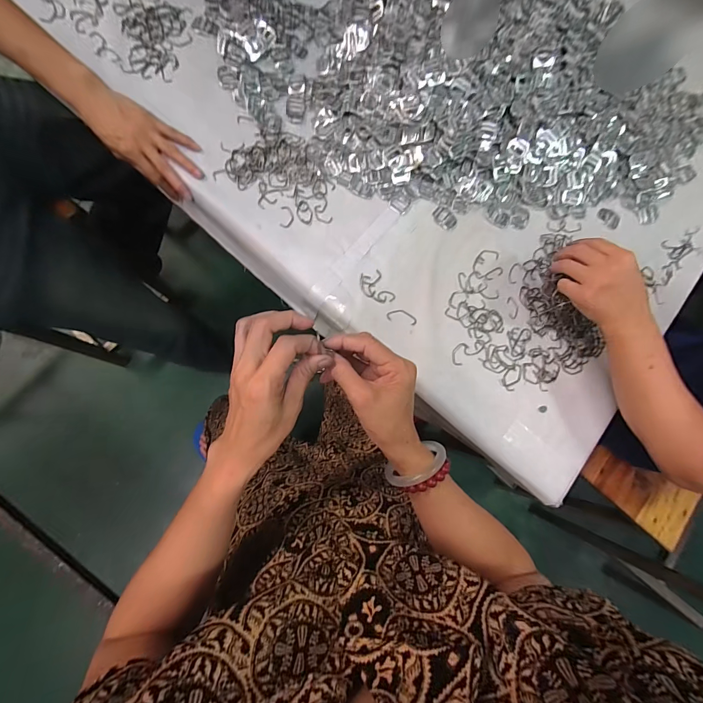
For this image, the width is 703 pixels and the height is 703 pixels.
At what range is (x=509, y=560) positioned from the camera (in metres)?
0.32

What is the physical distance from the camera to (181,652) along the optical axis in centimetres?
20.9

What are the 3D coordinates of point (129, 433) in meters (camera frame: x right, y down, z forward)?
(-0.755, 0.279, 1.142)

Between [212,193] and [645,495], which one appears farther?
[645,495]

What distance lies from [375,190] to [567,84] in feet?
1.08

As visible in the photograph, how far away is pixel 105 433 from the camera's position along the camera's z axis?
1.13 metres

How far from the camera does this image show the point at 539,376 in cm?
50.5

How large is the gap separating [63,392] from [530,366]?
138.2 centimetres

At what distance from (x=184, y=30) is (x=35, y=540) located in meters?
1.03

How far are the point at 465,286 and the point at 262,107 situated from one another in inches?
15.86

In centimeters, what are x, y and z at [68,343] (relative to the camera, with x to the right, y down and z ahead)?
(-79.3, -2.3, 94.2)

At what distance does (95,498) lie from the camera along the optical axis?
1.06m

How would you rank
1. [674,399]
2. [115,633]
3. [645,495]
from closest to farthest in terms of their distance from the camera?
[115,633] < [674,399] < [645,495]

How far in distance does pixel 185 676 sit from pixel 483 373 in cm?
44.5

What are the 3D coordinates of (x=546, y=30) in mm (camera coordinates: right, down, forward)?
(282, -466, 486)

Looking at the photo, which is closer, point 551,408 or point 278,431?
point 278,431

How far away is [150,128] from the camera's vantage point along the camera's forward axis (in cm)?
44.5

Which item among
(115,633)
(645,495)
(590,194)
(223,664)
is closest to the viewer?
(223,664)

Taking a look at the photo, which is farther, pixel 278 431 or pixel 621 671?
pixel 278 431

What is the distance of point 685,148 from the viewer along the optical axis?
58.8 cm

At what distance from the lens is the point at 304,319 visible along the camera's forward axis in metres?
0.30

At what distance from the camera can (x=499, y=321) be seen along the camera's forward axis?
0.51 meters

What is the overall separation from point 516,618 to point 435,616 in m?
0.06
